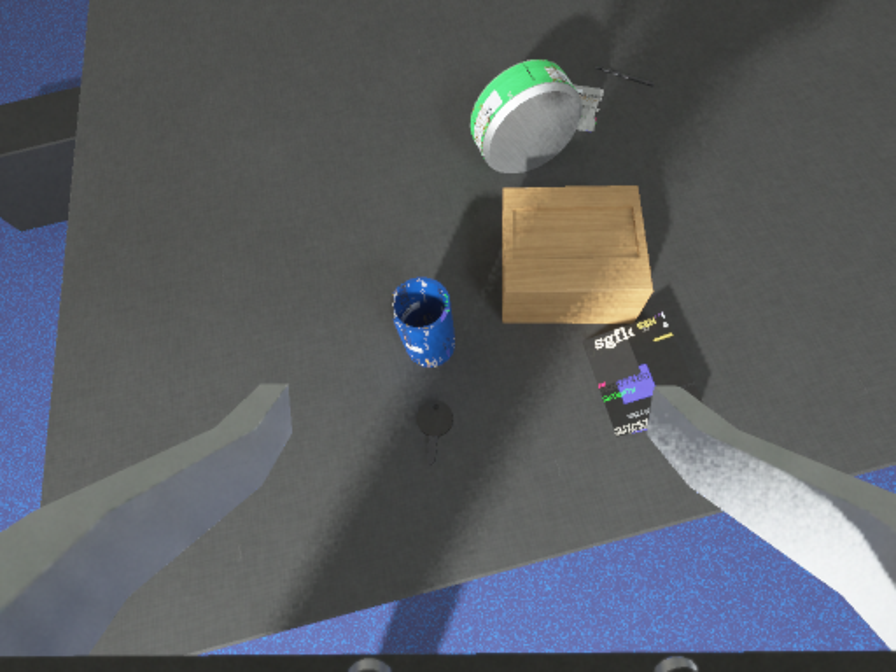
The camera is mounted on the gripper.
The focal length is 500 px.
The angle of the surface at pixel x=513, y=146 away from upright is 0 deg.
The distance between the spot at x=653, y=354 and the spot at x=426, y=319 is 6.4 inches.
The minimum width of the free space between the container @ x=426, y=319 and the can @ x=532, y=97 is 5.3 inches.
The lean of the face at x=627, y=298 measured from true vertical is 2 deg.
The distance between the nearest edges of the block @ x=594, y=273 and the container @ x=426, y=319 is 1.5 inches.
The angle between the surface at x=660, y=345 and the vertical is 70 deg.
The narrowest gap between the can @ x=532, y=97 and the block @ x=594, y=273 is 1.7 inches.
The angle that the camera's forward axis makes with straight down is 24 deg.
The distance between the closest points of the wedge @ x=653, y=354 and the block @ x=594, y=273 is 0.2 inches.
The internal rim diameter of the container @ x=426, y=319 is 1.3 inches.
